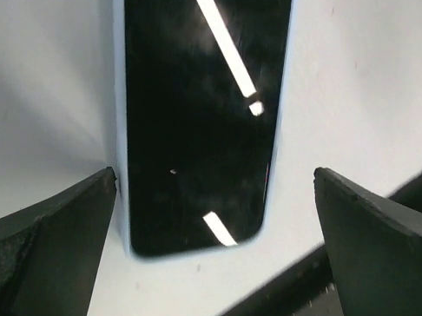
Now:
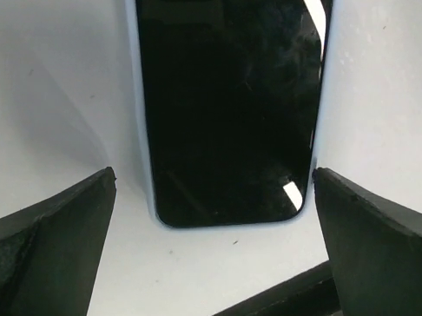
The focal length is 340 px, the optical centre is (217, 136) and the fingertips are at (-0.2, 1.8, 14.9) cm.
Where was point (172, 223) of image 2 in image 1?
[144, 253]
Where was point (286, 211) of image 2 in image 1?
[248, 232]
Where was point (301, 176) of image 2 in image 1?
[260, 200]
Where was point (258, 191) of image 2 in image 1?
[222, 216]
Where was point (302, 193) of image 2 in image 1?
[260, 214]
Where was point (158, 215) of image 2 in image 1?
[132, 246]
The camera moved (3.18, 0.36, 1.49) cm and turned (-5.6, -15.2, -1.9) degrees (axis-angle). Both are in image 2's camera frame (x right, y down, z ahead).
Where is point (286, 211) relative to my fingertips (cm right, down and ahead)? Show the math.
Match in image 1: (248, 232)
Lens distortion: small
Without the rotation = (248, 232) rotated by (5.6, 15.2, 1.9) degrees = (339, 204)
Disparity in x = 339 - 286 = 53 px
Pixels from centre = 339 - 217 = 122 px
Depth = (focal length * move right - pixels from centre * move ahead) / disparity = (340 * 3.18 - 122 * 1.49) / 53 = (1081.2 - 181.78) / 53 = 899.42 / 53 = 17.0 cm
Right of the camera = (x - centre x) * depth / focal length = (286 - 217) * 17.0 / 340 = 3.5 cm
Down from the camera = (y - centre y) * depth / focal length = (211 - 136) * 17.0 / 340 = 3.8 cm
From the fingertips = (right, down, depth) - fingertips = (3.5, 3.8, 17.0) - (-0.2, 1.8, 14.9) = (3.7, 2.0, 2.1) cm
Between the fingers? no
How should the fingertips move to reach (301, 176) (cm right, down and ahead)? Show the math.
Match in image 1: (260, 200)
Lens distortion: small
Without the rotation = (260, 200) rotated by (5.6, 15.2, 1.9) degrees = (354, 172)
Disparity in x = 354 - 301 = 53 px
Pixels from centre = 354 - 217 = 137 px
Depth = (focal length * move right - pixels from centre * move ahead) / disparity = (340 * 3.18 - 137 * 1.49) / 53 = (1081.2 - 204.13) / 53 = 877.07 / 53 = 16.5 cm
Right of the camera = (x - centre x) * depth / focal length = (301 - 217) * 16.5 / 340 = 4.1 cm
Down from the camera = (y - centre y) * depth / focal length = (176 - 136) * 16.5 / 340 = 1.9 cm
From the fingertips = (right, down, depth) - fingertips = (4.1, 1.9, 16.5) - (-0.2, 1.8, 14.9) = (4.3, 0.1, 1.6) cm
Between the fingers? maybe
